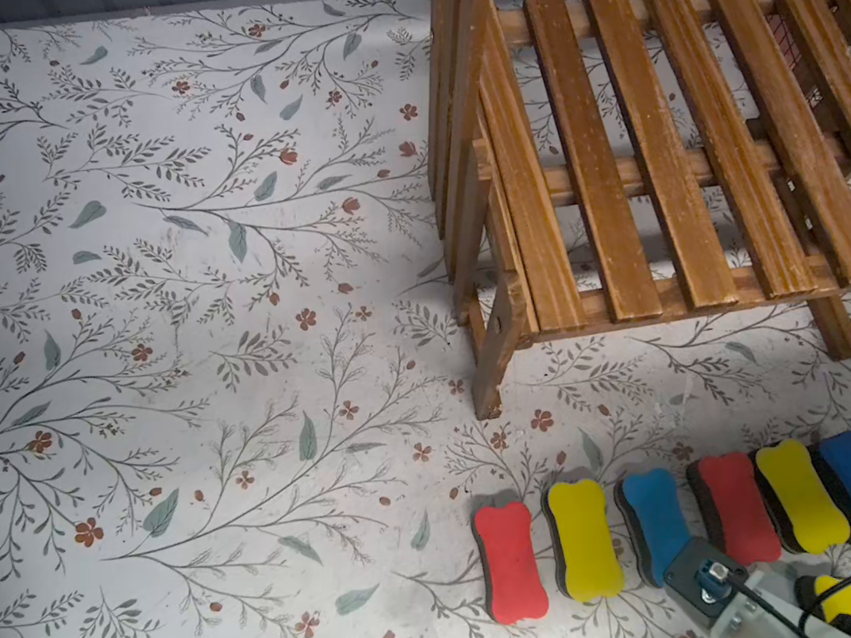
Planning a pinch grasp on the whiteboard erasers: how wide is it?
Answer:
3.9 cm.
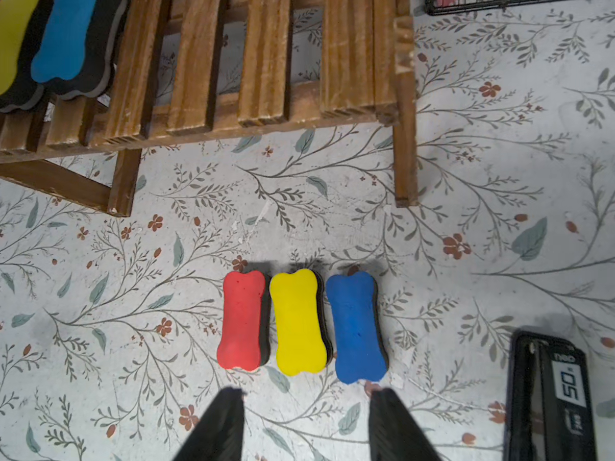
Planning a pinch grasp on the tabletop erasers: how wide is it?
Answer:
3.8 cm.
